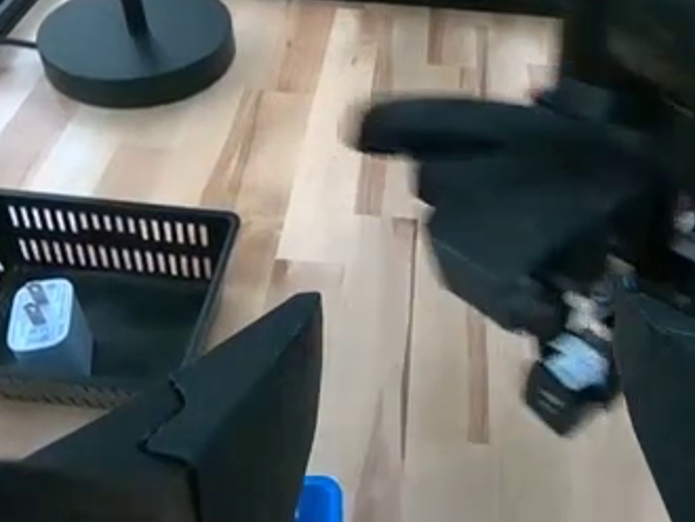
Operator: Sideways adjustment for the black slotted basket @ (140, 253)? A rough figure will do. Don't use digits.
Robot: seven inches left
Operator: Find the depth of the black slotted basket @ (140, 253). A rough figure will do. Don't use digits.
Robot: sixteen inches
